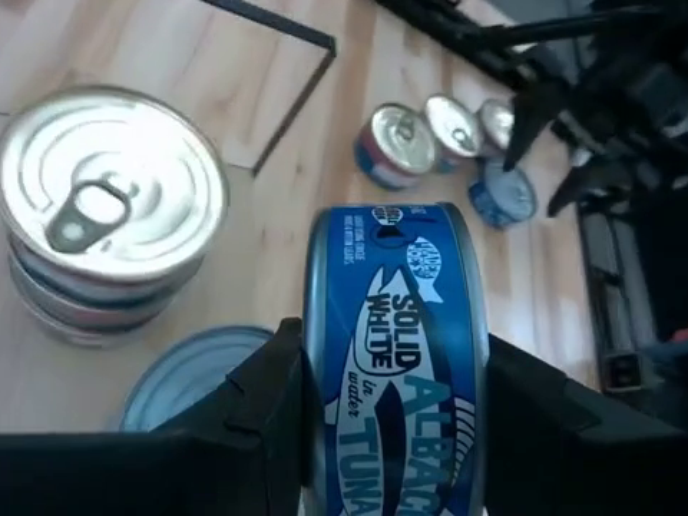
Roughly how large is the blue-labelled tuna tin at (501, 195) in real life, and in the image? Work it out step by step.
Physical size ~ 8.0 cm
Edges: (485, 162), (515, 222)
Size in pixels = sqrt((515 - 485)**2 + (222 - 162)**2) = 67 px
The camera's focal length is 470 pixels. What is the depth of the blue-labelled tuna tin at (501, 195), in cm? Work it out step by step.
Depth = focal length * physical size / size in pixels = 470 * 8.0 / 67 = 56.1 cm
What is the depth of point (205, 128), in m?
0.41
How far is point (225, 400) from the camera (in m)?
0.07
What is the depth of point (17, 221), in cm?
16.0
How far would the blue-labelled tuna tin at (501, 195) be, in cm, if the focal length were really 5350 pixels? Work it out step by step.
Depth = focal length * physical size / size in pixels = 5350 * 8.0 / 67 = 638.8 cm
